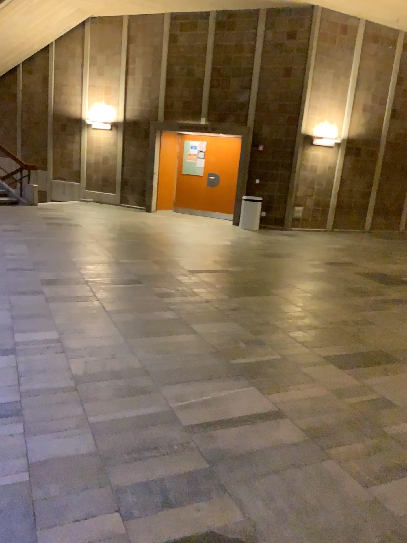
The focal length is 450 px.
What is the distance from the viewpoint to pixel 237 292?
4773 mm

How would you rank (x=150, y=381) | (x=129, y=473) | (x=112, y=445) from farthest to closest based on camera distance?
(x=150, y=381) > (x=112, y=445) > (x=129, y=473)

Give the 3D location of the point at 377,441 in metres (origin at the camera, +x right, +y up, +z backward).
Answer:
(0.92, -0.92, -2.35)

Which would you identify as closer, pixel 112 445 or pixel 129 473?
pixel 129 473

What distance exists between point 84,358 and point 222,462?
1299 millimetres

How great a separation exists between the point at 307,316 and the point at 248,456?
230 centimetres

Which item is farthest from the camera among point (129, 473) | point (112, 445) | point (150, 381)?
point (150, 381)

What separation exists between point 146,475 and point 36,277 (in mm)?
3246

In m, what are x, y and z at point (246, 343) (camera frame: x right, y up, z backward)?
(0.34, -0.61, -3.51)

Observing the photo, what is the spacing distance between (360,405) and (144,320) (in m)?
1.87

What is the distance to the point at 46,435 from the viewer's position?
214 cm

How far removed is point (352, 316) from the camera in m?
4.36

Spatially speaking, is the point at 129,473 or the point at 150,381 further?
the point at 150,381

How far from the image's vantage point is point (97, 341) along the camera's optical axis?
3281 mm

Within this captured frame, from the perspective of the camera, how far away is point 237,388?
2783mm

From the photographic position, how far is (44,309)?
3816mm

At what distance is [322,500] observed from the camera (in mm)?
1881

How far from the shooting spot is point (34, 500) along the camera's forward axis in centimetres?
173

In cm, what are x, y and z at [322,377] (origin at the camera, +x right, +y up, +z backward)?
(81, -76, -303)

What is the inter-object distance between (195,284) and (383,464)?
3043 millimetres

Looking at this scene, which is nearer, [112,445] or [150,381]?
[112,445]

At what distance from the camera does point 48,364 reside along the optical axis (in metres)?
2.85

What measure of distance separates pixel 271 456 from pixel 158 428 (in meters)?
0.57
